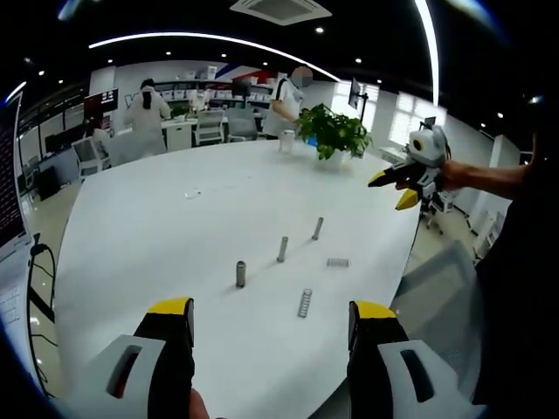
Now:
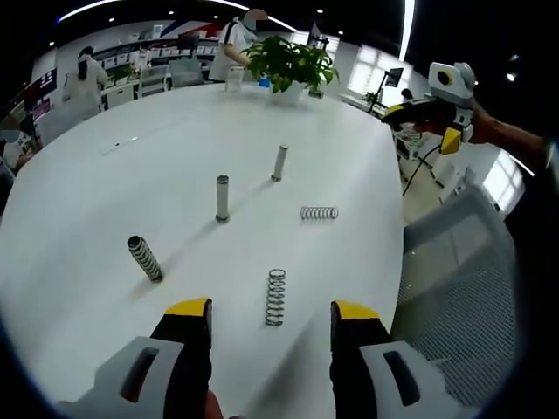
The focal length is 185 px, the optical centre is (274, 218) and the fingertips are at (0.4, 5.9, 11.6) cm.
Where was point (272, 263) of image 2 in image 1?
[305, 287]
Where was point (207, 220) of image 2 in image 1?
[271, 259]
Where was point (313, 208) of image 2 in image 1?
[335, 259]
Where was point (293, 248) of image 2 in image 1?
[319, 281]
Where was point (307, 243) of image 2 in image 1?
[328, 281]
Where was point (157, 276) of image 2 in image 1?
[241, 284]
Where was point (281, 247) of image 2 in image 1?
[312, 280]
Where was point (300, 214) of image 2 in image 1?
[327, 262]
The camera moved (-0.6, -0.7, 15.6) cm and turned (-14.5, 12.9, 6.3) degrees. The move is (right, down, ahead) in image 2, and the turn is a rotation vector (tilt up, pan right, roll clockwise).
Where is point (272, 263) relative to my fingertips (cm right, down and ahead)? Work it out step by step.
Same point in image 1: (305, 287)
Lens distortion: too large to triangulate
Estimated depth ≈ 18.2 cm
Right of the camera = (x − centre x) × depth / focal length = (272 − 274) × 18.2 / 185 = -0.2 cm
Down from the camera = (y − centre y) × depth / focal length = (263 − 218) × 18.2 / 185 = 4.4 cm
From the fingertips = (right, down, depth) − fingertips = (-0.2, 4.4, 18.2) − (0.4, 5.9, 11.6) = (-0.6, -1.5, 6.6) cm
Between the fingers? no
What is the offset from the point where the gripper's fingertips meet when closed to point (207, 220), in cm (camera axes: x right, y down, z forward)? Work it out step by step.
Same point in image 1: (271, 259)
Lens distortion: too large to triangulate
Estimated depth ≈ 20.2 cm
Right of the camera ≈ -7.7 cm
Down from the camera ≈ 0.3 cm
From the fingertips = (right, down, depth) − fingertips = (-7.7, 0.3, 20.2) − (0.4, 5.9, 11.6) = (-8.1, -5.6, 8.6) cm
Between the fingers? no
